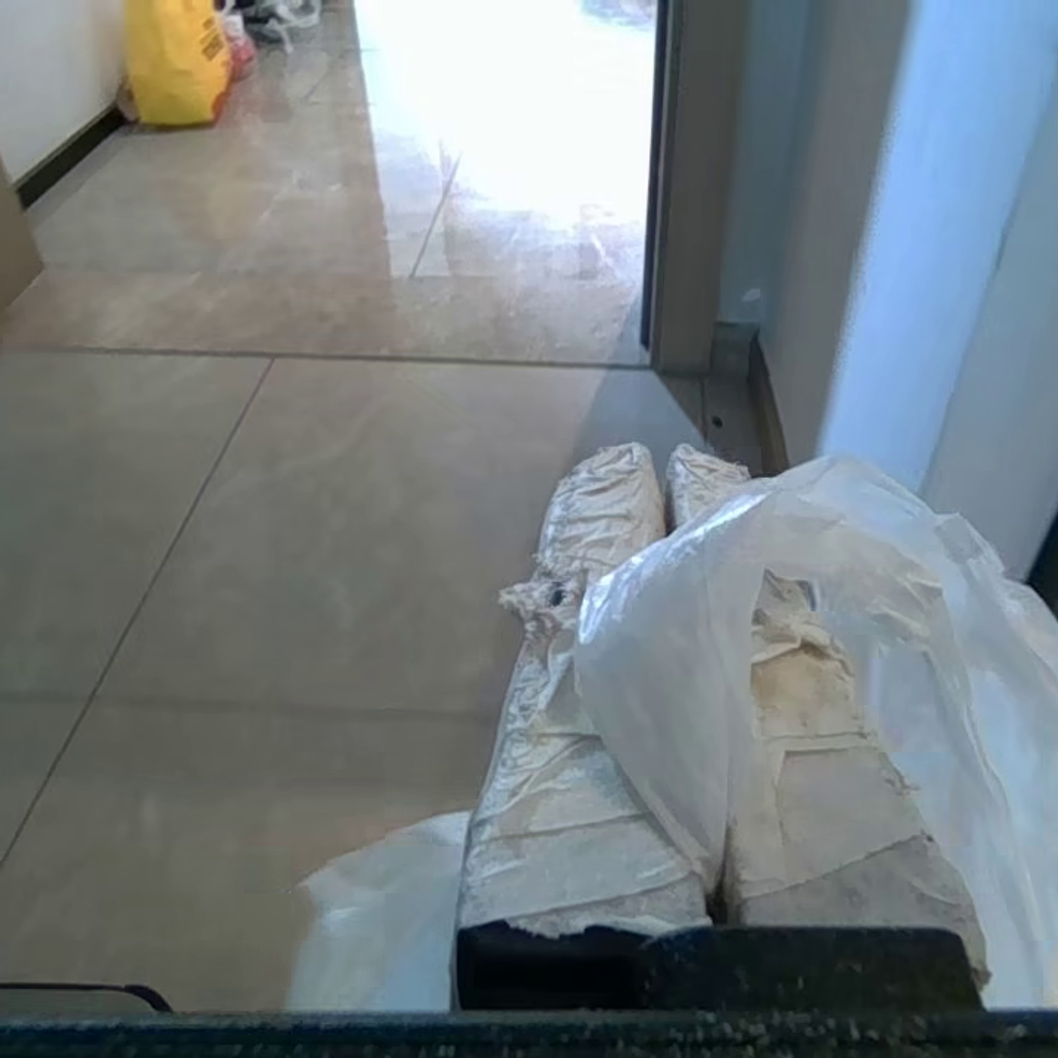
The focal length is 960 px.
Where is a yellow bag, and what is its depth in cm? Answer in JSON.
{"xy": [171, 75], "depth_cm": 198.1}
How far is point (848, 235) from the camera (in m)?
0.869
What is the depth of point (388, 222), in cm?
171.9
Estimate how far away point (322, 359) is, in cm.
138.1
